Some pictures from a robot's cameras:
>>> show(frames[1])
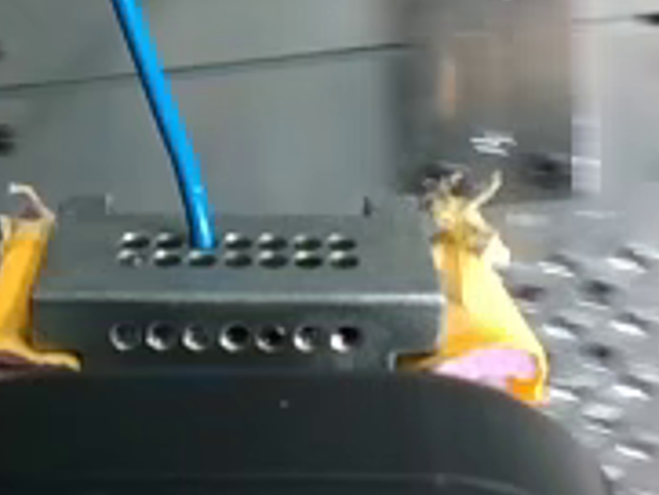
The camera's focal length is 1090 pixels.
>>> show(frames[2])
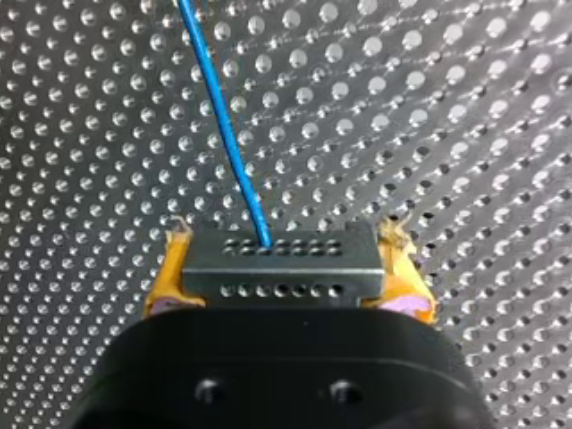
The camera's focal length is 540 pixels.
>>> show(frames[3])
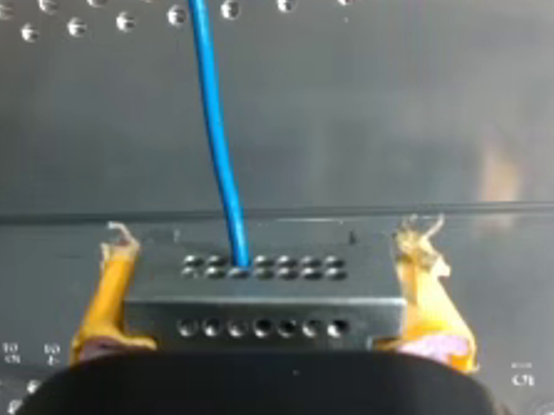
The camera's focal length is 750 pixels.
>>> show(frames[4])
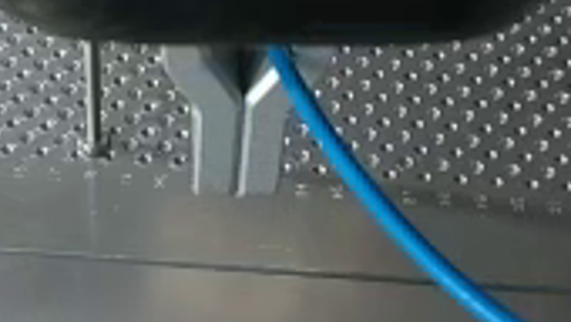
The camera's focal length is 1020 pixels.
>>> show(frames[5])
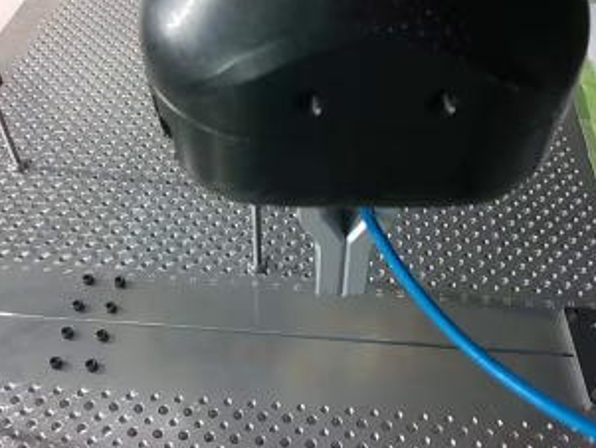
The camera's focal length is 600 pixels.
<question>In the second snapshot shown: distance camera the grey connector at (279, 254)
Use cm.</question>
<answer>11.4 cm</answer>
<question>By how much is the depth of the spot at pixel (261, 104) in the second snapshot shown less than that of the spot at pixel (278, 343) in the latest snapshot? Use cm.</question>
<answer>21.6 cm</answer>
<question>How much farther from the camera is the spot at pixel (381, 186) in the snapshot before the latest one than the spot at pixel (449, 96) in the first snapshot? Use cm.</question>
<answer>24.1 cm</answer>
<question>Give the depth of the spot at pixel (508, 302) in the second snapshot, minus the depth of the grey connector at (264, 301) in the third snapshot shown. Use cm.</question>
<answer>21.3 cm</answer>
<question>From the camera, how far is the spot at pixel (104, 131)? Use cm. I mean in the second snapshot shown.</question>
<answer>34.9 cm</answer>
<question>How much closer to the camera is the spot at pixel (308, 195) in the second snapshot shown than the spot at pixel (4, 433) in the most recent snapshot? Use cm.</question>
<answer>13.6 cm</answer>
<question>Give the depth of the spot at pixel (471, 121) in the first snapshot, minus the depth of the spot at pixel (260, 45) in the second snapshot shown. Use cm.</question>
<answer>4.9 cm</answer>
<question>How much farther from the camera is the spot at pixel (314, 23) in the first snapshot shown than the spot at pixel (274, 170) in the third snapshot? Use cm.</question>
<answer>8.7 cm</answer>
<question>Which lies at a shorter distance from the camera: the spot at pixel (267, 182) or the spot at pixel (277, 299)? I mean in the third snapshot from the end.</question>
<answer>the spot at pixel (277, 299)</answer>
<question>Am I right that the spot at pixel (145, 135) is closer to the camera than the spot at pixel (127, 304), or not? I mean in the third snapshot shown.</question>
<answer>no</answer>
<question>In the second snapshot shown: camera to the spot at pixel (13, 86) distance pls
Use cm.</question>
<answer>35.7 cm</answer>
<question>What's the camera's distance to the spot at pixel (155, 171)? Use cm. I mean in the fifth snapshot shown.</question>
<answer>68.3 cm</answer>
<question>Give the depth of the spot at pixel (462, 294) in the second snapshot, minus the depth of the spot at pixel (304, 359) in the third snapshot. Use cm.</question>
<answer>23.9 cm</answer>
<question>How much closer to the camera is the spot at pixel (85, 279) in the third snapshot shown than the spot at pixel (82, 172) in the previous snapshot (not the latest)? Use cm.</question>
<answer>28.0 cm</answer>
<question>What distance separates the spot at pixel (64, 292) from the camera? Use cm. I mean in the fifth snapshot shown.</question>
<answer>56.2 cm</answer>
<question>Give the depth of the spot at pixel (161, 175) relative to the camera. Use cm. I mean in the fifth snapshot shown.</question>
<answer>68.0 cm</answer>
